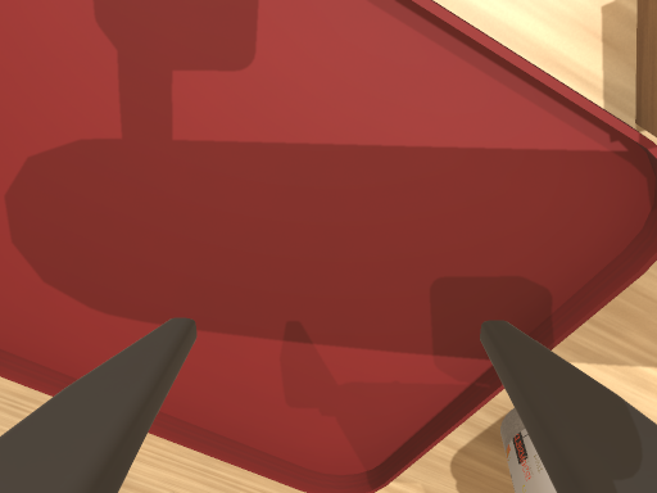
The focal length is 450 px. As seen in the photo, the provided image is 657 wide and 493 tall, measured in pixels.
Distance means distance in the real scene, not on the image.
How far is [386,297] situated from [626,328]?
11.5cm

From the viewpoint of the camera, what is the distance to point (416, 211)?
187 millimetres

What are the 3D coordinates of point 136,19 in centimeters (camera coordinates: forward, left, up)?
(15.8, 6.8, 8.0)

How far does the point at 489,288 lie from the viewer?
205mm

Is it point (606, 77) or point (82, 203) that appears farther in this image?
point (82, 203)

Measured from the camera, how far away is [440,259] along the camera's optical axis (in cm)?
19.9

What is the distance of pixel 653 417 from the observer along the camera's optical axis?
0.24 metres

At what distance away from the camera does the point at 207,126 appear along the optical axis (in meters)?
0.18

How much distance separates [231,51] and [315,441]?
0.754 feet

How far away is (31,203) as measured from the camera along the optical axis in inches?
8.08

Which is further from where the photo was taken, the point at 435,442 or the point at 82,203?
the point at 435,442

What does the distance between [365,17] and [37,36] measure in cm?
12.0

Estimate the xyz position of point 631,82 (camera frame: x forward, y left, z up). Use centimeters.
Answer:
(15.5, -10.5, 5.7)

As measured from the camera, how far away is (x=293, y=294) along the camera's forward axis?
21.9 centimetres

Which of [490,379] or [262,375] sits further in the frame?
[262,375]

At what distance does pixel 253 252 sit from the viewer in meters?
0.21

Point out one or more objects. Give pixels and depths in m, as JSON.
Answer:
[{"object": "tray", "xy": [302, 217], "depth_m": 0.195}]

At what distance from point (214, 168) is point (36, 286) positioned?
0.13m
